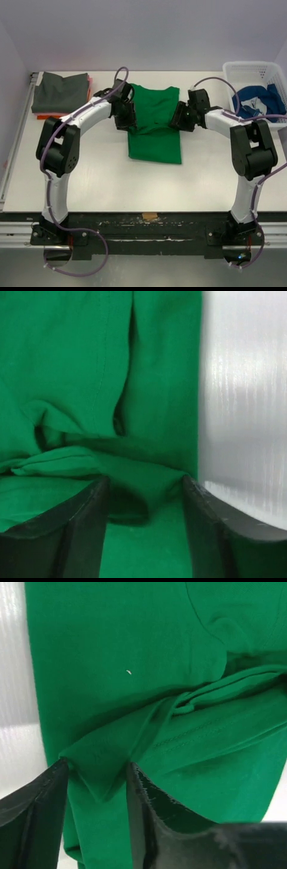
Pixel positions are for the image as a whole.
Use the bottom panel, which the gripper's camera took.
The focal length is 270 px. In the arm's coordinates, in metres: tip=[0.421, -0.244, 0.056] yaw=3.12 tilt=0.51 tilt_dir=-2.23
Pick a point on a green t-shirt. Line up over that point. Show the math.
Green t-shirt: pixel (117, 663)
Where the gripper would land: (93, 757)
Offset right in the image ~ 0.020 m
Offset up in the image ~ 0.049 m
Image right, in the arm's axes = (cos(yaw), sin(yaw)) = (cos(3.12), sin(3.12)) = (-1.000, 0.022)
Image up, in the arm's axes = (-sin(yaw), cos(yaw)) = (-0.022, -1.000)
Move = offset right * image right + offset up * image up = 0.020 * (-1.000, 0.022) + 0.049 * (-0.022, -1.000) = (-0.021, -0.049) m
Goal = tip + move = (0.421, -0.244) + (-0.021, -0.049) = (0.400, -0.293) m
Length of the move = sqrt((-0.021)**2 + (-0.049)**2) = 0.053 m
Lined up already (within 0.02 m)? 0.053 >= 0.02, so no
